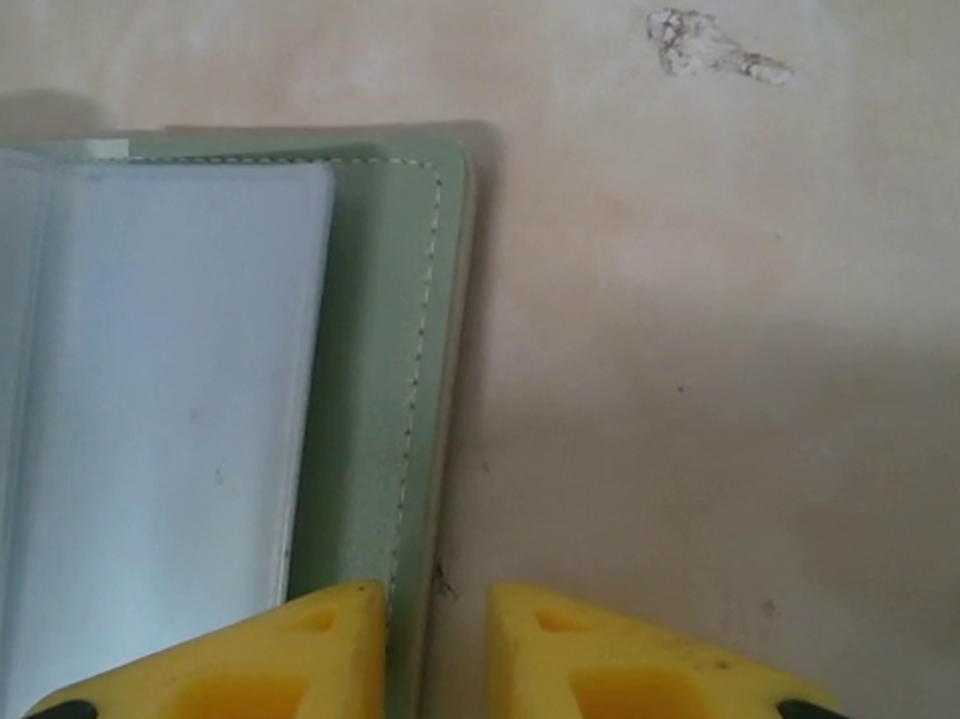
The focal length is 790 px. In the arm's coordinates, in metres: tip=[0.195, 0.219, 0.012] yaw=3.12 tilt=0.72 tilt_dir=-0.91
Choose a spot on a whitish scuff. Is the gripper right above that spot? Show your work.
Whitish scuff: pixel (715, 47)
Going straight down, the gripper lands at: (439, 618)
Error right in the picture: about 0.033 m
Error up in the picture: about 0.065 m
Picture right, in the arm's axes = (cos(yaw), sin(yaw)) = (cos(3.12), sin(3.12)) = (-1.000, 0.022)
Picture up, in the arm's axes = (-sin(yaw), cos(yaw)) = (-0.022, -1.000)
Move = error right * picture right + error up * picture up = 0.033 * (-1.000, 0.022) + 0.065 * (-0.022, -1.000) = (-0.034, -0.064) m
Goal = tip + move = (0.195, 0.219) + (-0.034, -0.064) = (0.161, 0.155) m
Length of the move = sqrt((-0.034)^2 + (-0.064)^2) = 0.072 m
Lined up (within 0.02 m)? 0.072 >= 0.02, so no
